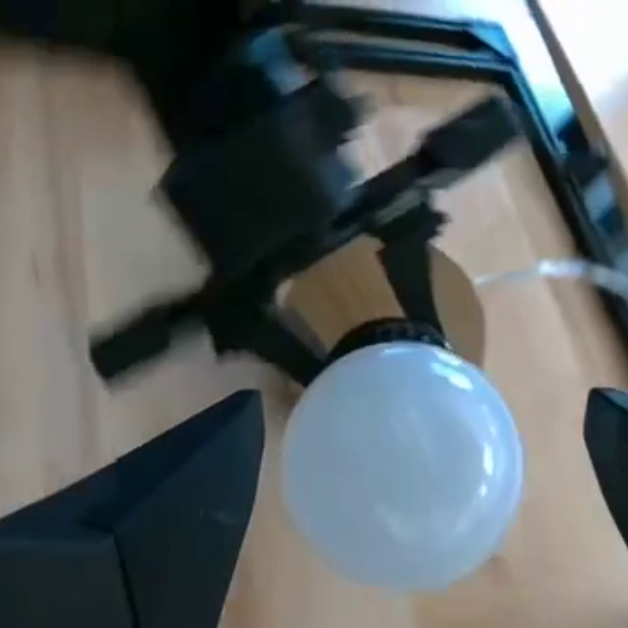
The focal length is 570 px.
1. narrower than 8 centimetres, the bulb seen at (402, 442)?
yep
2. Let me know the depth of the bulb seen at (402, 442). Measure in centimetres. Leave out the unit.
14.2
